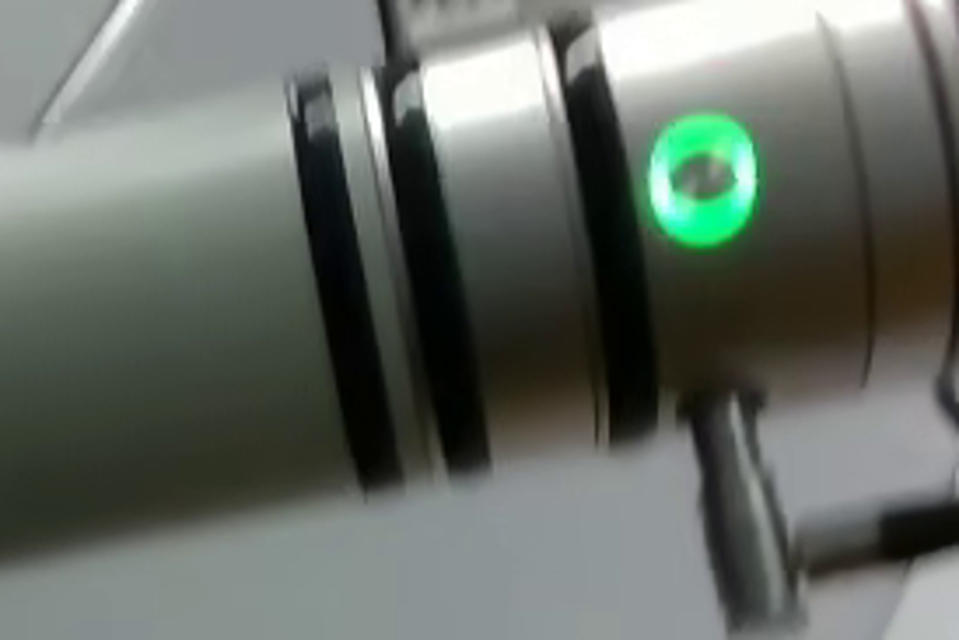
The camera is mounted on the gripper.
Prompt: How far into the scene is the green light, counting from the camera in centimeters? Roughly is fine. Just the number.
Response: 29

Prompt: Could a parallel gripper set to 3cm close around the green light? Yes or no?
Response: yes

